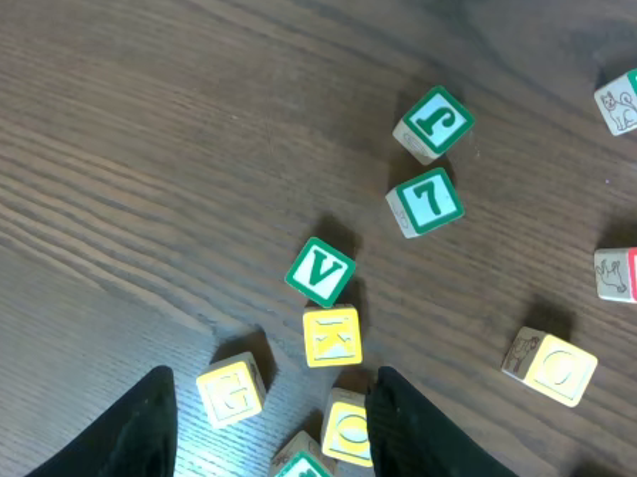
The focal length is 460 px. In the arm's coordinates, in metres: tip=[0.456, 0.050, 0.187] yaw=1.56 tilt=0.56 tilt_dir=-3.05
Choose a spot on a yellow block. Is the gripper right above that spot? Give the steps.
Yellow block: at (344, 429)
Going straight down, the gripper lands at: (285, 316)
Offset right in the image ≈ 0.034 m
Offset up in the image ≈ -0.058 m
Image right, in the arm's axes = (cos(yaw), sin(yaw)) = (cos(1.56), sin(1.56)) = (0.011, 1.000)
Image up, in the arm's axes = (-sin(yaw), cos(yaw)) = (-1.000, 0.011)
Move = offset right × image right + offset up × image up = 0.034 × (0.011, 1.000) + (-0.058) × (-1.000, 0.011) = (0.058, 0.033) m
New position = tip + move = (0.456, 0.050) + (0.058, 0.033) = (0.514, 0.083) m
Distance to move = √(0.058² + 0.033²) = 0.067 m
Lined up (within 0.02 m)? 0.067 ≥ 0.02, so no
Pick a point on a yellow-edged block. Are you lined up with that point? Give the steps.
Yellow-edged block: at (329, 324)
Going straight down, the gripper lands at: (285, 316)
Offset right in the image ≈ 0.025 m
Offset up in the image ≈ -0.002 m
Image right, in the arm's axes = (cos(yaw), sin(yaw)) = (cos(1.56), sin(1.56)) = (0.011, 1.000)
Image up, in the arm's axes = (-sin(yaw), cos(yaw)) = (-1.000, 0.011)
Move = offset right × image right + offset up × image up = 0.025 × (0.011, 1.000) + (-0.002) × (-1.000, 0.011) = (0.002, 0.025) m
New position = tip + move = (0.456, 0.050) + (0.002, 0.025) = (0.458, 0.075) m
Distance to move = √(0.002² + 0.025²) = 0.025 m
Lined up (within 0.02 m)? 0.025 ≥ 0.02, so no
